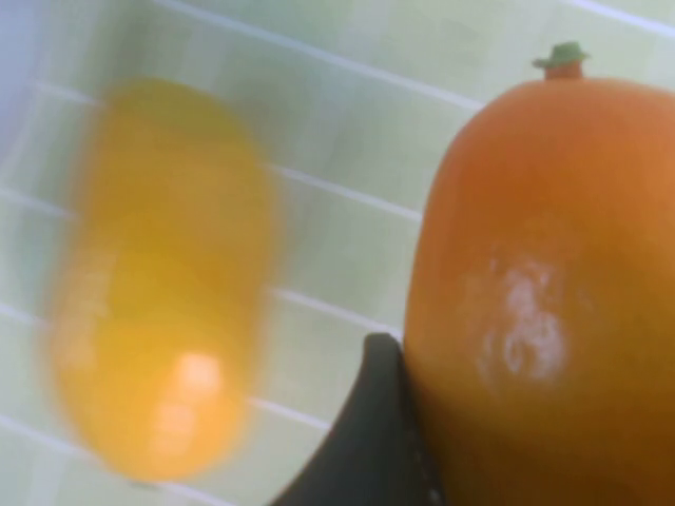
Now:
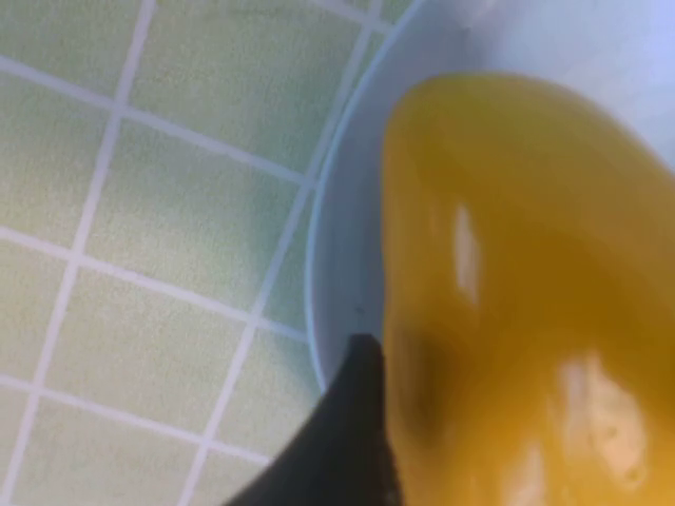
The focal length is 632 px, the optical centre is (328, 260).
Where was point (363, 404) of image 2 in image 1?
on the gripper
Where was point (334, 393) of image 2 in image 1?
on the gripper
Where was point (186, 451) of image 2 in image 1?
out of view
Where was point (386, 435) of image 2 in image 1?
on the gripper
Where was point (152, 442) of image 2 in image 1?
out of view
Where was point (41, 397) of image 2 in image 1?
out of view
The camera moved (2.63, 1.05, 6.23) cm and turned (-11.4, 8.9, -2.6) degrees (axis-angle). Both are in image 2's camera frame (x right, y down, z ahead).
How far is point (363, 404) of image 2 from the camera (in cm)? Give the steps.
In image 1: it moves with the camera, so can't triangulate
Depth ≈ 8.9 cm
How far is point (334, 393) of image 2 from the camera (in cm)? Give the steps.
In image 1: it moves with the camera, so can't triangulate
Depth ≈ 9.3 cm
